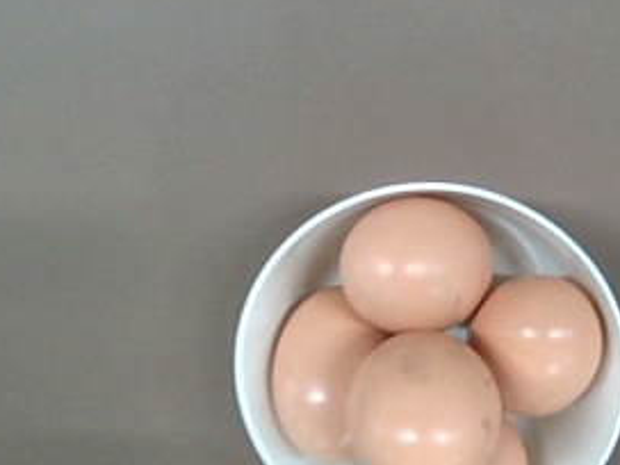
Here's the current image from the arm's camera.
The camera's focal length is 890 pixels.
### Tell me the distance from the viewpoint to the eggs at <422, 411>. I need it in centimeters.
22.4 centimeters

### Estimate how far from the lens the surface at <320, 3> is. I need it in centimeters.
28.4 centimeters

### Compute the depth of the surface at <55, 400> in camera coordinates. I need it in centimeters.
32.9 centimeters

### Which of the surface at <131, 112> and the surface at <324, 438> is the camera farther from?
The surface at <131, 112>

